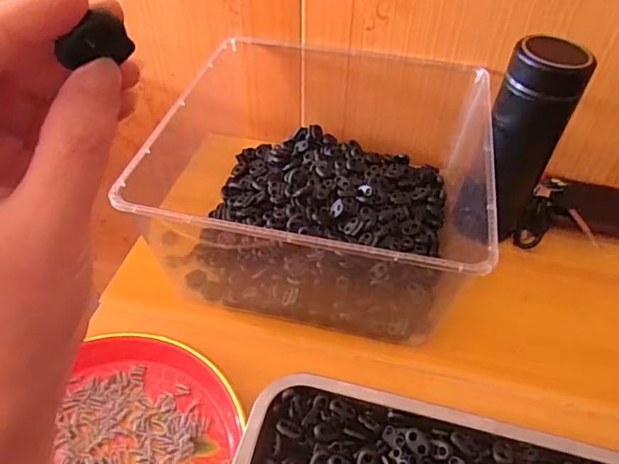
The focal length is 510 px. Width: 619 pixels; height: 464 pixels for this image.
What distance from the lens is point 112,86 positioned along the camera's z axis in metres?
0.160

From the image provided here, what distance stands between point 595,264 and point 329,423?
361 millimetres

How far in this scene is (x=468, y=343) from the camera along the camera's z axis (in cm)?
51.5

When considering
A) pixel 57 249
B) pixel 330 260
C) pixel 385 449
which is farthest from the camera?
pixel 330 260

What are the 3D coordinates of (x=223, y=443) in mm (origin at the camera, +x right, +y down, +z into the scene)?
(-69, 170, 407)

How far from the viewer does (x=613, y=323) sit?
51.6 centimetres

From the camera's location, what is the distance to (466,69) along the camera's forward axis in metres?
0.601

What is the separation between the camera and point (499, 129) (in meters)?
0.512

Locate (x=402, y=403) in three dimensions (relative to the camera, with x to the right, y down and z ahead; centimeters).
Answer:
(7.4, 13.6, 40.3)

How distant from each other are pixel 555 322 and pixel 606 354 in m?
0.053

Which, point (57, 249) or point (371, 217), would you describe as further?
point (371, 217)

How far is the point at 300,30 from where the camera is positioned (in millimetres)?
620

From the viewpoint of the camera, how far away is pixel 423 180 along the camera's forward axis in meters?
0.627

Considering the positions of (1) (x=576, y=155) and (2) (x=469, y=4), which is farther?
(1) (x=576, y=155)

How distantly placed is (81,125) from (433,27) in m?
0.523

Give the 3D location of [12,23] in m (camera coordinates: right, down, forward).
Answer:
(-0.080, -0.056, 0.137)

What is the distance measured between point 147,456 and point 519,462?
0.282 metres

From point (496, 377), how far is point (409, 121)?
0.339 metres

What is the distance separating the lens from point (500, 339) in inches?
20.42

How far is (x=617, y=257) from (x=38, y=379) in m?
0.582

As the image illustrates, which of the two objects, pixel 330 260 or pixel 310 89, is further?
pixel 310 89

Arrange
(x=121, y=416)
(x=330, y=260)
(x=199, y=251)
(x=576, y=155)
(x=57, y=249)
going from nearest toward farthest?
(x=57, y=249) < (x=121, y=416) < (x=330, y=260) < (x=199, y=251) < (x=576, y=155)

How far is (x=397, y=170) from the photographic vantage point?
0.632 metres
